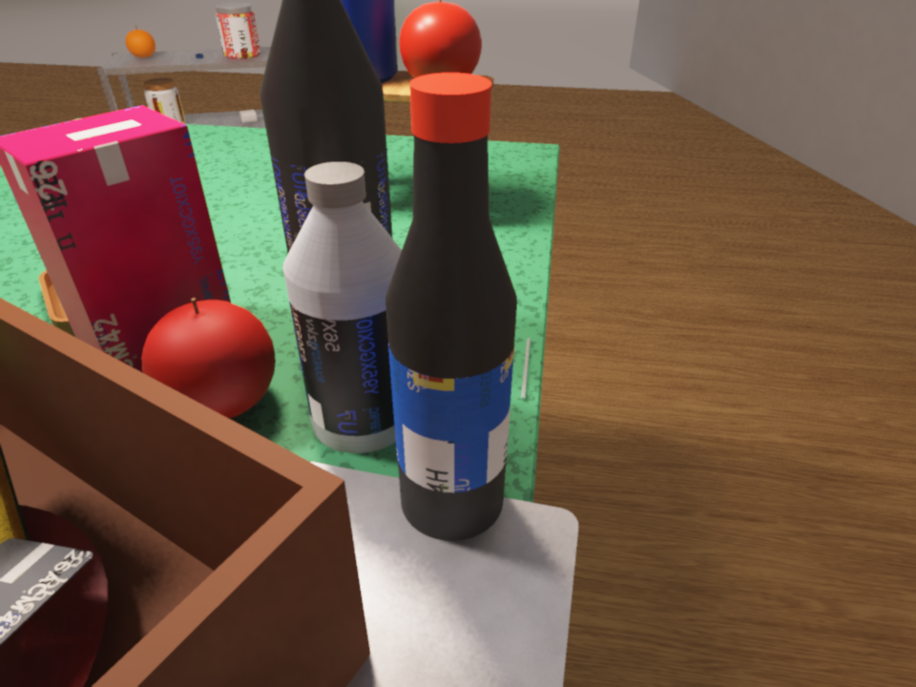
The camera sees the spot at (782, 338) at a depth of 198 cm.
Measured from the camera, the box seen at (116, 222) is 40 cm away.
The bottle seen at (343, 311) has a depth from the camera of 34 cm.
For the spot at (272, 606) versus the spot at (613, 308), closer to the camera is the spot at (272, 606).
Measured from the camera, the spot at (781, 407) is 172 cm away.
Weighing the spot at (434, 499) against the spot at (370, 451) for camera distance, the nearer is the spot at (434, 499).
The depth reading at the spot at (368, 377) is 37 cm.
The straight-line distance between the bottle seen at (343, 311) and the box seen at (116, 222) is 18 cm.
